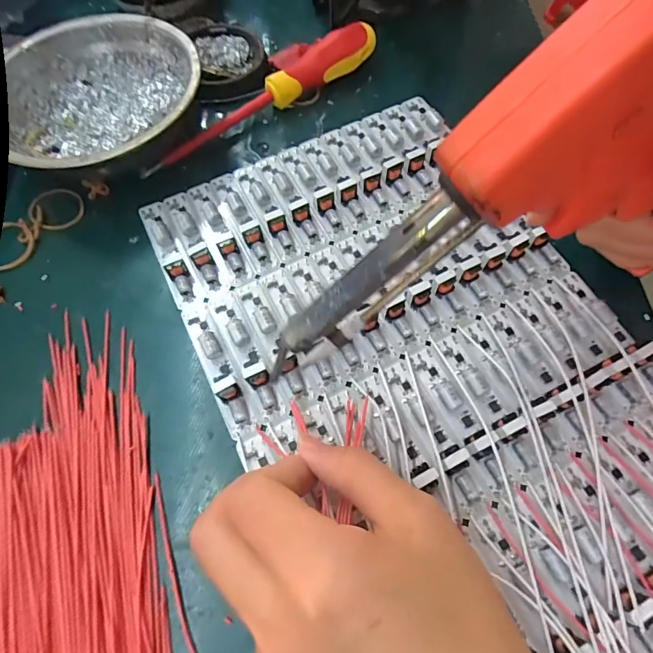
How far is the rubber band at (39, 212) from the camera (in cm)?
25.4
